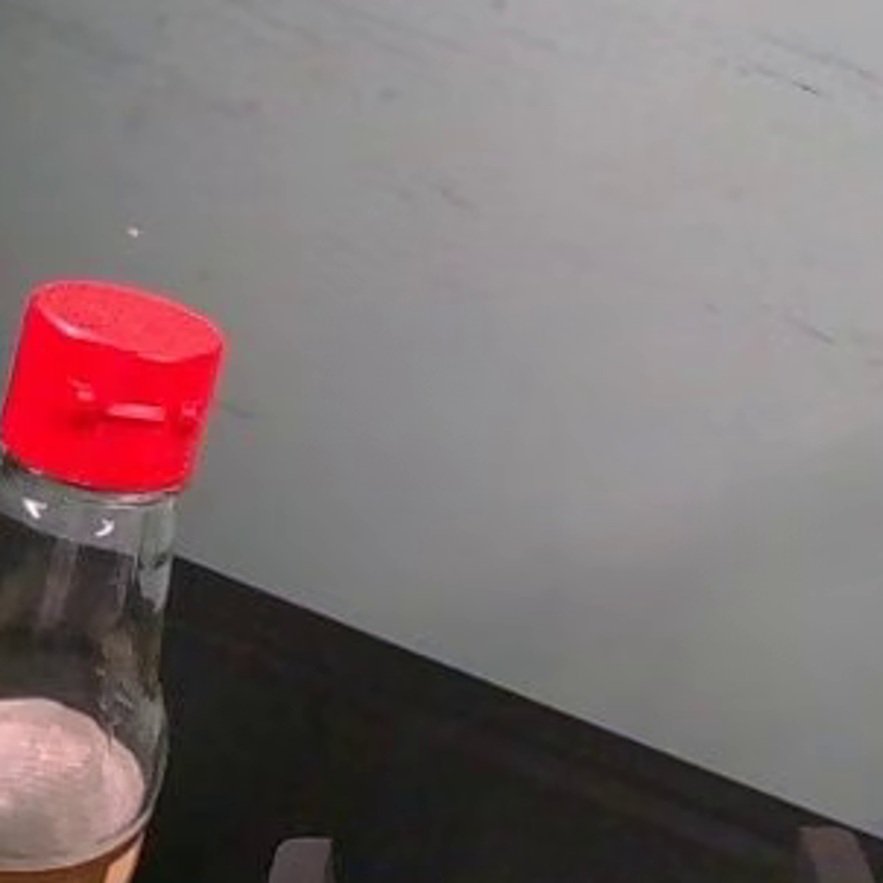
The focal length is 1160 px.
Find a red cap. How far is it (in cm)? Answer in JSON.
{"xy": [115, 364], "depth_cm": 16.0}
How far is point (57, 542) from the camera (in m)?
0.172
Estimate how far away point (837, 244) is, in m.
0.677
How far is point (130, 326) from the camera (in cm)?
16.9
